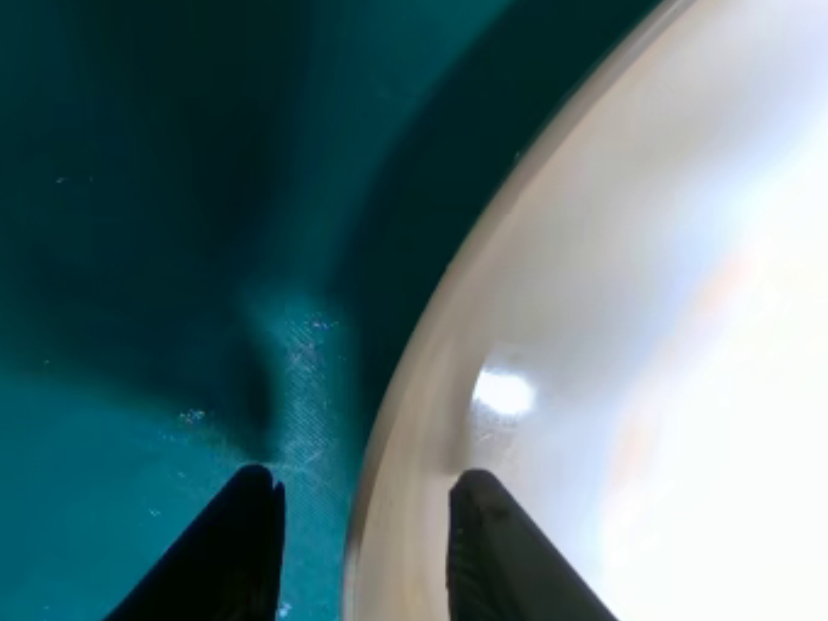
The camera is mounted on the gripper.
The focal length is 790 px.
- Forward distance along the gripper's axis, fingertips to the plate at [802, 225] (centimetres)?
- 1.2 centimetres
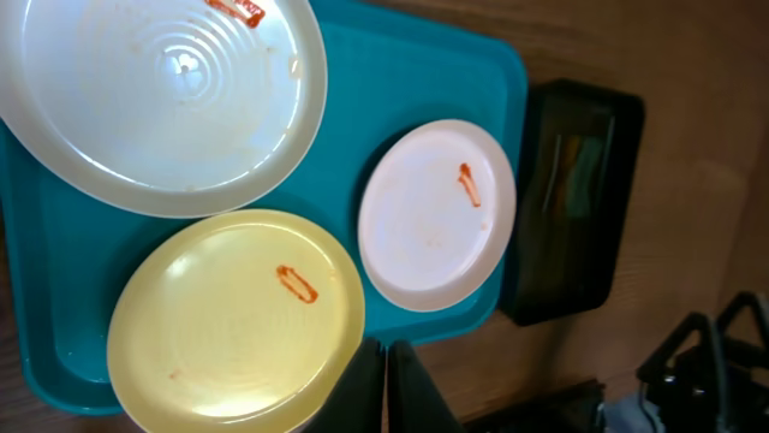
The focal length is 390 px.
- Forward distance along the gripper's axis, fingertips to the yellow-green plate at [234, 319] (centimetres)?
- 16.7 centimetres
